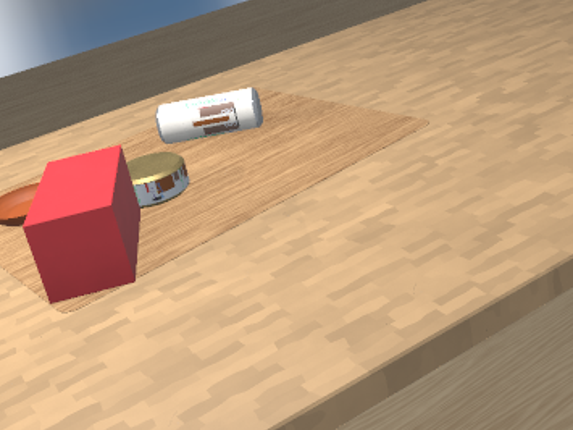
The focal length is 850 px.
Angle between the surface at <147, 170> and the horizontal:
2 deg
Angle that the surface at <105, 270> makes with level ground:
90 deg
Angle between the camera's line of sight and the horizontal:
25 deg
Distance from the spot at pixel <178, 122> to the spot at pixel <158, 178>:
0.179 m
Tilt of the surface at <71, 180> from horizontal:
0 deg
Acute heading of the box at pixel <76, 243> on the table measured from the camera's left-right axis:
82 deg
